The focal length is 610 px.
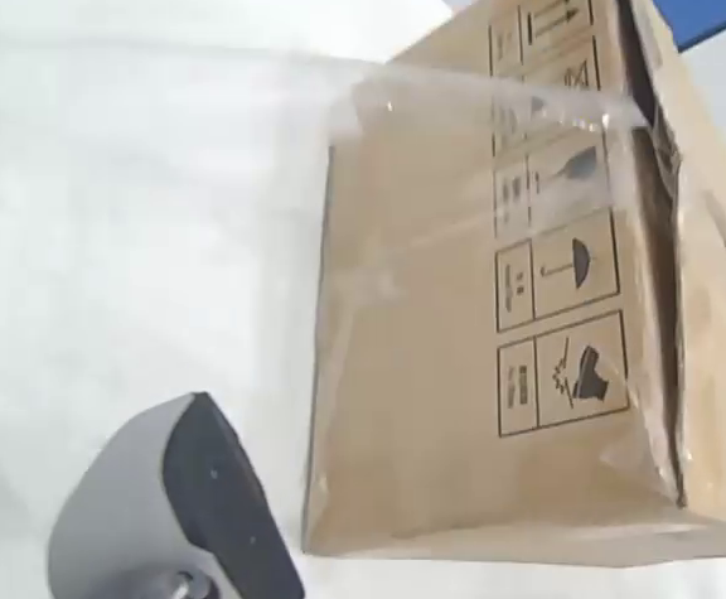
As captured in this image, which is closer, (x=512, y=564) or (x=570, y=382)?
(x=570, y=382)

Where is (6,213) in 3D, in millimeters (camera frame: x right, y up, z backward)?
(-111, 26, -227)

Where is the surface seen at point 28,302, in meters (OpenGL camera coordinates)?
(-0.104, -0.002, -0.221)

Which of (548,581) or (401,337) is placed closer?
(401,337)

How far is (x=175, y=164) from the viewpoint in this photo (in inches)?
10.86

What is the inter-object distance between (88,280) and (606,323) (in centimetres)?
17.7

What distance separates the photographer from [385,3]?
16.69 inches

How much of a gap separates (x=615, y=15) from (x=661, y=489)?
0.174 metres

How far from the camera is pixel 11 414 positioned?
0.675 feet

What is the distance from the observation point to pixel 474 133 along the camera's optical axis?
25.7cm

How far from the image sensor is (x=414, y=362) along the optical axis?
9.30 inches

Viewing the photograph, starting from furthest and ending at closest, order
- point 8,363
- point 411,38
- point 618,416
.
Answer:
1. point 411,38
2. point 8,363
3. point 618,416

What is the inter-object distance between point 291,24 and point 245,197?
11.4cm

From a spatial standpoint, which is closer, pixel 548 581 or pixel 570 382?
pixel 570 382

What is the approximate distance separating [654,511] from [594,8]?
0.187 metres

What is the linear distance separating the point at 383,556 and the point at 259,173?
0.180 metres

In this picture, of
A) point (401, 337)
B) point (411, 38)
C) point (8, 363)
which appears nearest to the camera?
point (8, 363)

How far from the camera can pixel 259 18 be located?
33.8 cm

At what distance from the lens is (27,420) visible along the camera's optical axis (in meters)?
0.207

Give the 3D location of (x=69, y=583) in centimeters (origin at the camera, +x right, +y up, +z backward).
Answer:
(-4.1, -3.9, -8.8)

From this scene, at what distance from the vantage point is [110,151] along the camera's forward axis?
259 mm

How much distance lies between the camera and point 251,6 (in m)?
0.336

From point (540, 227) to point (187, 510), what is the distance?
15.9 cm
